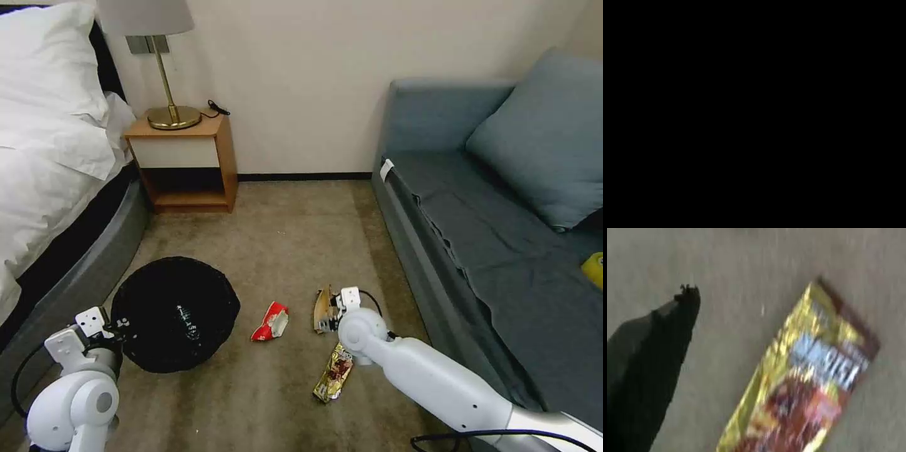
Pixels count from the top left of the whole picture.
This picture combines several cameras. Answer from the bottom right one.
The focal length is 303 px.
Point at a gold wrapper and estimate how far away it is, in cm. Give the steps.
Location: (793, 399)
Opposite edges: (748, 383), (828, 432)
Apparent span = √((828 - 748)² + (432 - 383)²) = 94 px
Physical span ≈ 7.0 cm
Depth = focal length · physical span / apparent span = 303 · 7.0 / 94 = 22.6 cm
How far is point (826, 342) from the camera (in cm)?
24.1
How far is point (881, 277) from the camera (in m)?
0.264
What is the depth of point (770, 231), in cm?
25.3
